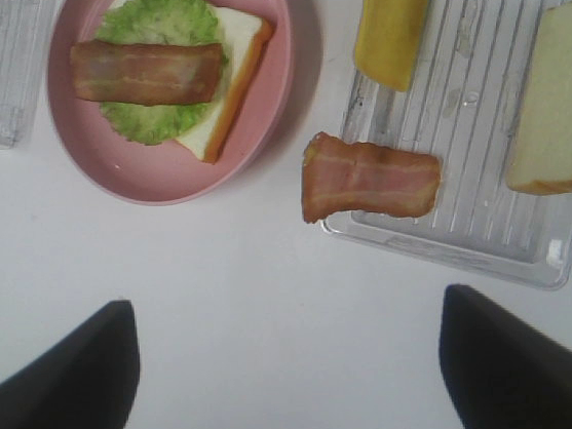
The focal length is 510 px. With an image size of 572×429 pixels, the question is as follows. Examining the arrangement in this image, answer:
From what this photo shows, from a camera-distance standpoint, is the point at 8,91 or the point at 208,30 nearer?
the point at 208,30

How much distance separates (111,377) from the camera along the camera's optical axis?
10.4cm

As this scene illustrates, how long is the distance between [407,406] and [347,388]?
0.04 meters

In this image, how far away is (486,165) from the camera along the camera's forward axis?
12.66 inches

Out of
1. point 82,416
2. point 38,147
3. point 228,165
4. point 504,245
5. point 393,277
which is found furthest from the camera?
point 38,147

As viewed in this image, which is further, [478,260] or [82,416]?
[478,260]

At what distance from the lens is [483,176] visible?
12.68 inches

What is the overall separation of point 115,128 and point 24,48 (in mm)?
145

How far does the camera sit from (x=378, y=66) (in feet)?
1.02

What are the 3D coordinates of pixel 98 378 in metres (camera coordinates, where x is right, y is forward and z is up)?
(-0.035, 0.098, -0.031)

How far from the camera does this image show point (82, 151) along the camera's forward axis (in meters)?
0.40

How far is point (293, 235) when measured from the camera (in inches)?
14.33

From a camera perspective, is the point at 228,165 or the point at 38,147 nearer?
the point at 228,165

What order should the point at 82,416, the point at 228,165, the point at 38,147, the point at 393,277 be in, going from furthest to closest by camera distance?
the point at 38,147 > the point at 228,165 > the point at 393,277 > the point at 82,416

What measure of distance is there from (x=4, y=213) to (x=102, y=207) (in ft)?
0.35

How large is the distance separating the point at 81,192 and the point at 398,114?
0.865 feet

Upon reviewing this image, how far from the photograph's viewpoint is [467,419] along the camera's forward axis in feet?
0.36

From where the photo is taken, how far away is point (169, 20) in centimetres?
36.6

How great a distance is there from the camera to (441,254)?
0.33m

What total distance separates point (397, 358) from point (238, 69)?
0.726 ft

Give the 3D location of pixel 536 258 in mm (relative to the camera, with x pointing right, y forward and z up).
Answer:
(150, 313, -26)

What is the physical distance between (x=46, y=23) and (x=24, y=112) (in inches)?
3.14

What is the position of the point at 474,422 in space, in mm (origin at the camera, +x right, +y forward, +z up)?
(38, 106, -42)
